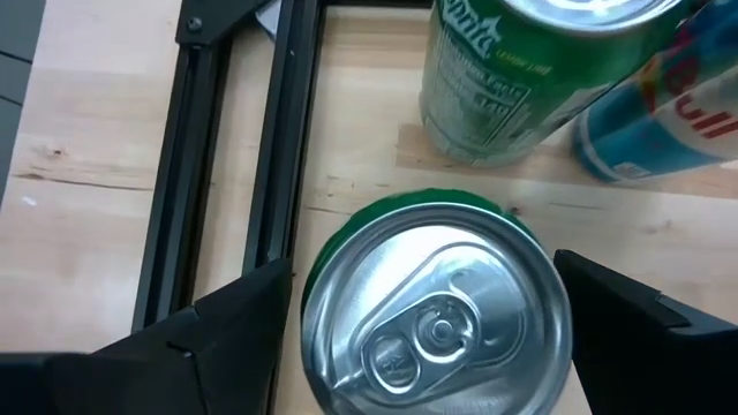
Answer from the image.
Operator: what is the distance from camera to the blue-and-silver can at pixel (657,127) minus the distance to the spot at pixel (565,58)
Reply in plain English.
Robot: The blue-and-silver can at pixel (657,127) is farther from the camera than the spot at pixel (565,58) by 4.7cm.
